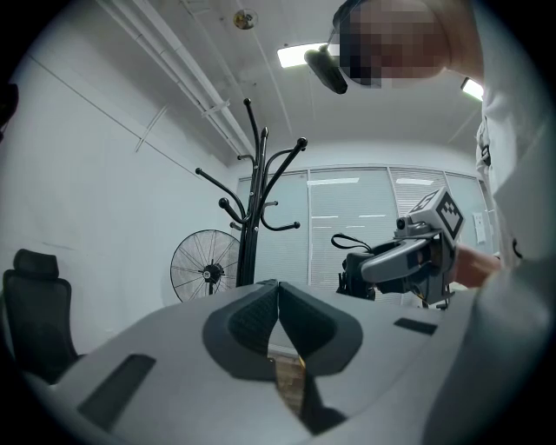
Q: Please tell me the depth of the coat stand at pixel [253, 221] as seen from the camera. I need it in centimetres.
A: 34.7 cm
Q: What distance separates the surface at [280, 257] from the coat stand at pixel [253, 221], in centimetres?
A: 124.8 cm
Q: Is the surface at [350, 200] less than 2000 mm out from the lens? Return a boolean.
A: true
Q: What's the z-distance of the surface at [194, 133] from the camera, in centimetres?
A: 142.9 cm
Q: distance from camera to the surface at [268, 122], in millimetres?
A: 2066 mm
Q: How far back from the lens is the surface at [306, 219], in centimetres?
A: 153.9 cm
